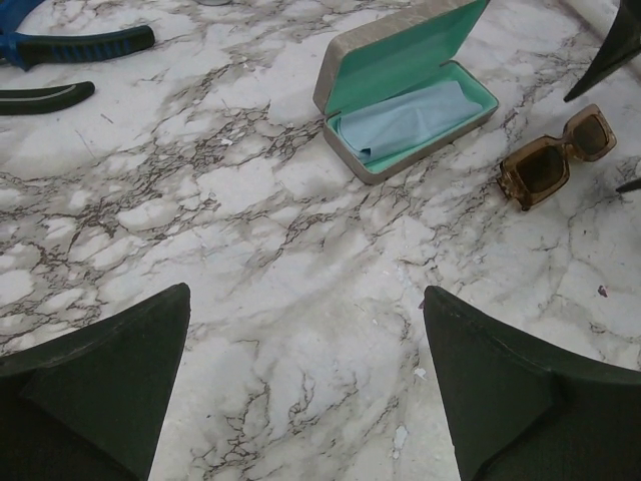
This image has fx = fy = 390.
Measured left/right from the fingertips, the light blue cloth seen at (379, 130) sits 0.052 metres to the right.
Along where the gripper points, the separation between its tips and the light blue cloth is 0.199 metres.
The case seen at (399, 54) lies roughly 0.236 metres from the fingertips.
